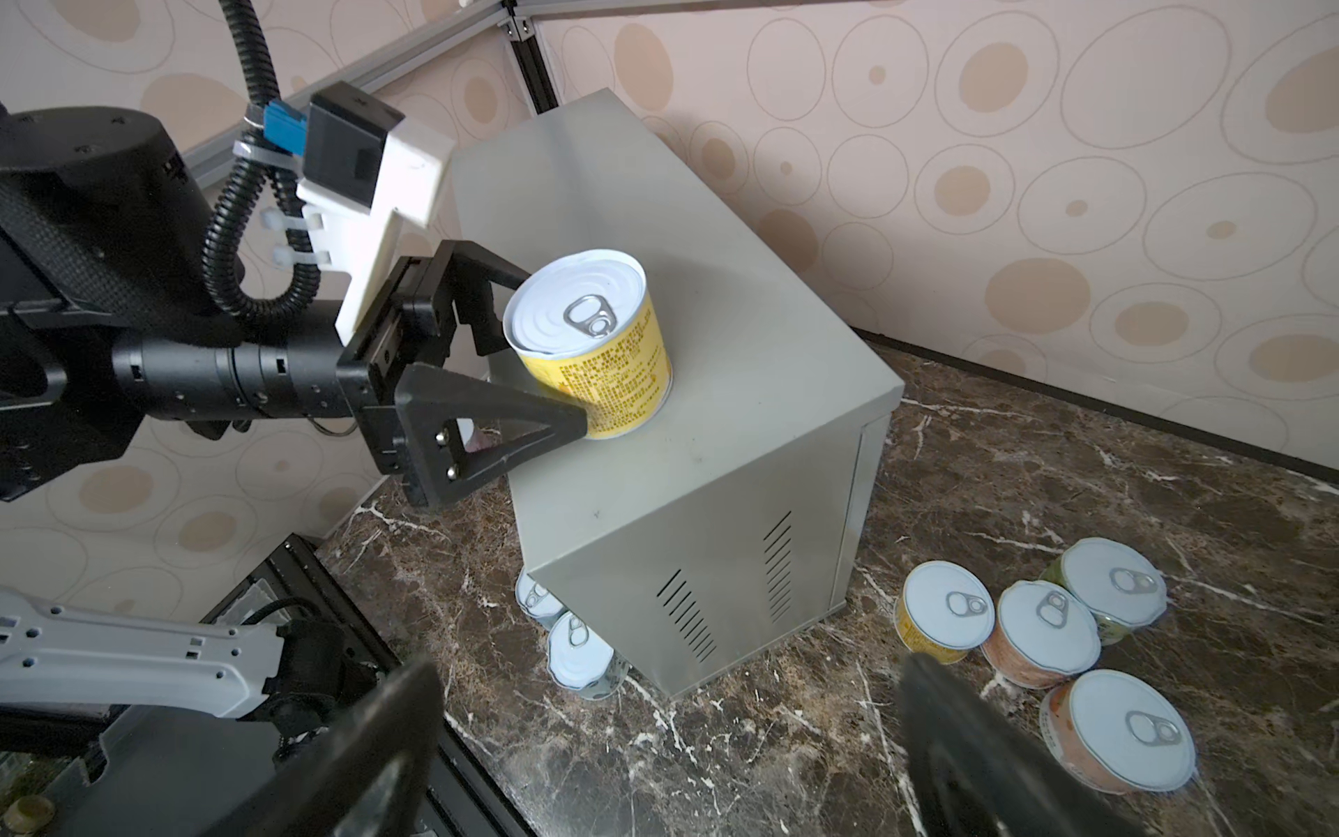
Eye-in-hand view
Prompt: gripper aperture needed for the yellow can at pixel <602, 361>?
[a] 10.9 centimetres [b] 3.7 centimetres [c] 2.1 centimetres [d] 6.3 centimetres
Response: [d]

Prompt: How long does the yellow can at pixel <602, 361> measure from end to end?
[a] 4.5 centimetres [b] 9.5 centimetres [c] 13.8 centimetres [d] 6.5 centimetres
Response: [b]

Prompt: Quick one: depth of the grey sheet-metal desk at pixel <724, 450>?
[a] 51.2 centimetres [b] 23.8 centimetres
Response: [b]

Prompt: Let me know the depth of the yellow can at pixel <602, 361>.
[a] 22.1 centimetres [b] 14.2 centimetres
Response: [a]

